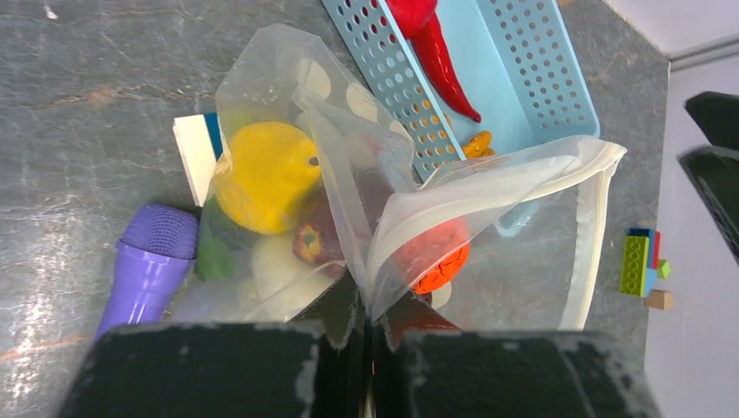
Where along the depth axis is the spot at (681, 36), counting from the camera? 67.7 centimeters.
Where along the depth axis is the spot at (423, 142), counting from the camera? 35.2 centimeters.
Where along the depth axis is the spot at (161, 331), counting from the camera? 3.4 centimeters.
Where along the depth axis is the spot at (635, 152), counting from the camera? 64.5 centimeters.
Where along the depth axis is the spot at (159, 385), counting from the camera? 3.1 centimeters.
